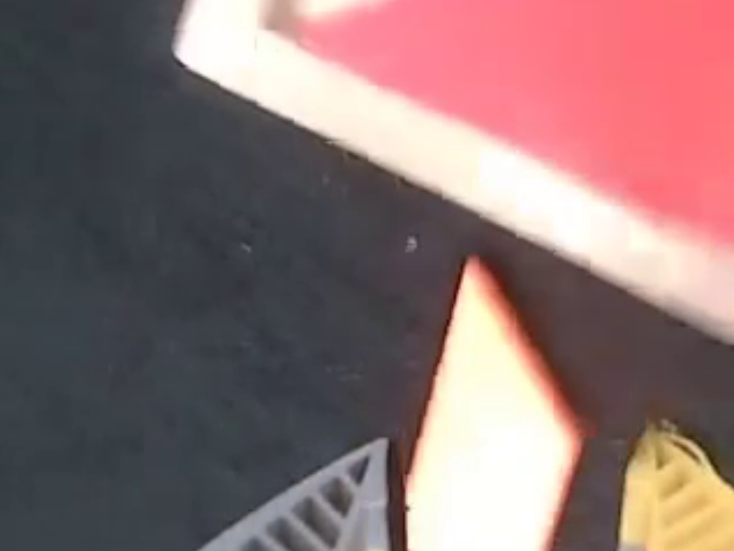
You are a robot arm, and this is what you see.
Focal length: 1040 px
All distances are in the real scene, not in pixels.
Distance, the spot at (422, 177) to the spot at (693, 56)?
About 4.9cm.

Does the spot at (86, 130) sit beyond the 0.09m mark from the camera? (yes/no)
Yes.

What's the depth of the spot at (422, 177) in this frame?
About 18.1cm.

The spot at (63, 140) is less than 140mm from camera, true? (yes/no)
No.

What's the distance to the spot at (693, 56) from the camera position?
About 16.5cm.

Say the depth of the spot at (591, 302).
About 17.7cm.

